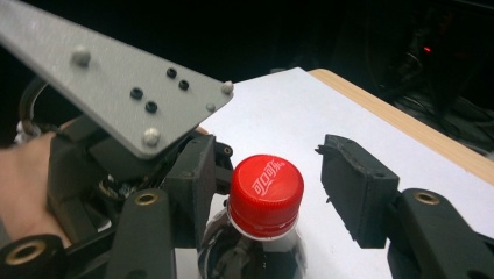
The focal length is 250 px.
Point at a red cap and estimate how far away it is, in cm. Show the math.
Location: (266, 187)
Edge pixels: (257, 238), (273, 156)
Size in pixels = sqrt((273 - 257)^2 + (238 - 156)^2) = 84 px
Physical size: about 3.7 cm
Distance from the camera = focal length * physical size / size in pixels = 250 * 3.7 / 84 = 11.0 cm
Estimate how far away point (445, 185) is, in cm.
36.1
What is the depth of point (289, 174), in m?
0.111
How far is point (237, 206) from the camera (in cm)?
10.7
